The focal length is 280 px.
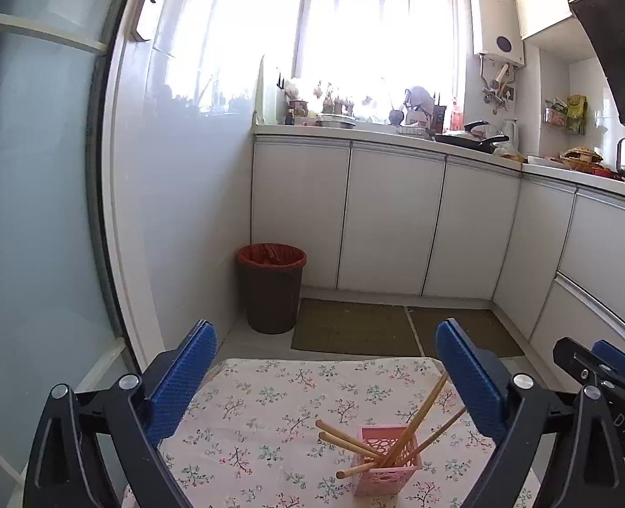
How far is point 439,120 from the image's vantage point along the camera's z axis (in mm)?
1426

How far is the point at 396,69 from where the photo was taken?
1.464m

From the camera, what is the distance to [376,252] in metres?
1.202

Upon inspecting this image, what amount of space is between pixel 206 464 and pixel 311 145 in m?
1.076

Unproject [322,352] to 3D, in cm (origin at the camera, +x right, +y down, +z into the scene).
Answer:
(3.5, 36.0, 98.9)

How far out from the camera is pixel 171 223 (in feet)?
1.984

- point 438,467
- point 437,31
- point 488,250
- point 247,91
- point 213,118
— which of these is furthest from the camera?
point 437,31

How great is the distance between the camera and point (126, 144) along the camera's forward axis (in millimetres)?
267

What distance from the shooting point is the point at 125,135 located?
262mm

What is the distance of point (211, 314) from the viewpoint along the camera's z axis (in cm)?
88.0

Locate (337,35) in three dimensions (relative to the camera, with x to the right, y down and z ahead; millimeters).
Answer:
(143, -1406, 1425)

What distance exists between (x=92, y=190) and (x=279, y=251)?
36.86 inches

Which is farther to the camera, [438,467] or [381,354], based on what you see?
[381,354]

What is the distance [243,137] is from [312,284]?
70.1 centimetres

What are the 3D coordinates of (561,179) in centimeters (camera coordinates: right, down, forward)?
(91.9, -27.3, 71.4)

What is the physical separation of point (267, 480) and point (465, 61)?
2.084 m

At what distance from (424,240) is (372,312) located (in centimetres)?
40.0

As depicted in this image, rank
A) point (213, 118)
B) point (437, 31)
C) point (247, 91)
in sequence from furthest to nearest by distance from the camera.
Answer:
1. point (437, 31)
2. point (247, 91)
3. point (213, 118)

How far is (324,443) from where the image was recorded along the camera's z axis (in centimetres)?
38.6

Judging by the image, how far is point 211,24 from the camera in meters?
0.532

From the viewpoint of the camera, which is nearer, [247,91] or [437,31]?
[247,91]

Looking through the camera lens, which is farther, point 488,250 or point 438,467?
point 488,250

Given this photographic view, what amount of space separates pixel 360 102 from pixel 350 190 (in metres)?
0.791
